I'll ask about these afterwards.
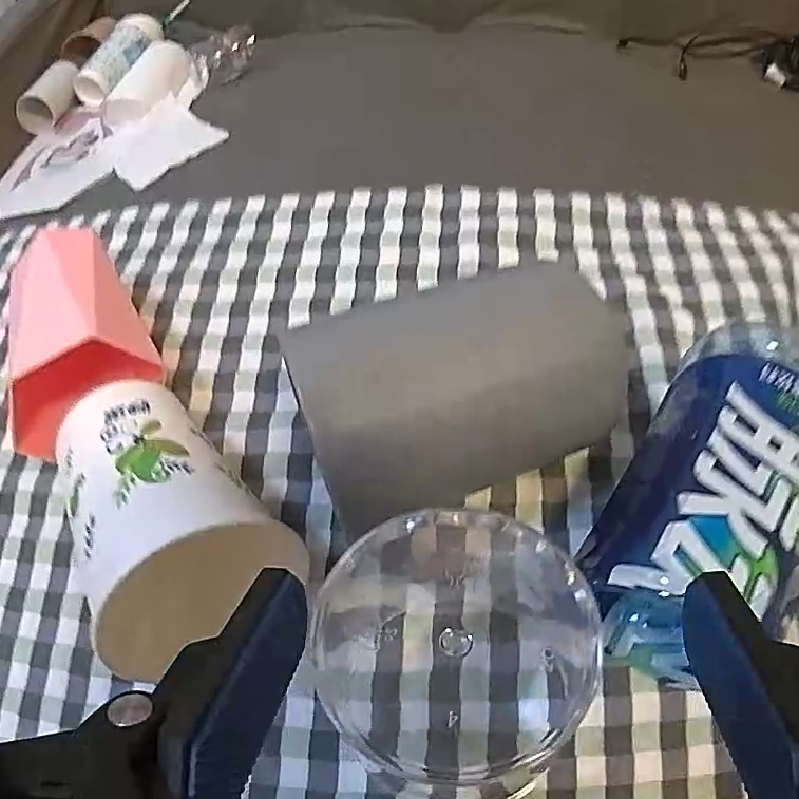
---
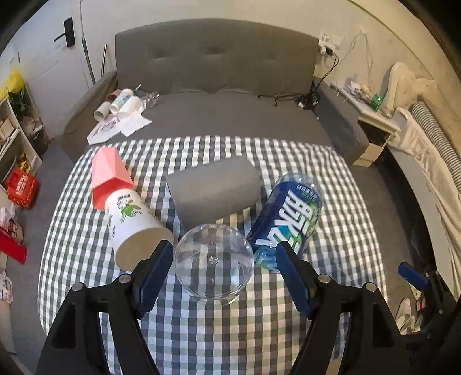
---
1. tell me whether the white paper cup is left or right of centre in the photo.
left
